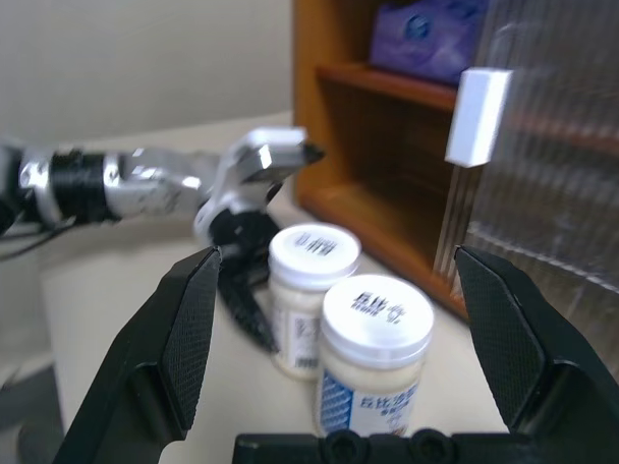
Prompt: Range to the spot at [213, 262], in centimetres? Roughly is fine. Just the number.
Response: 10

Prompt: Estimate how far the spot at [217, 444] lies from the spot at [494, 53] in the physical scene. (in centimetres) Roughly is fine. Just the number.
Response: 28

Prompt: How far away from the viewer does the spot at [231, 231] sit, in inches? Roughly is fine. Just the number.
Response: 12

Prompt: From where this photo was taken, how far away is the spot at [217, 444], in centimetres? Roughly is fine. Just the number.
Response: 23

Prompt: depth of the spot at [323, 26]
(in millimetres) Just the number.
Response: 379

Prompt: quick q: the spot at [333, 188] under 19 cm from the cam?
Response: No

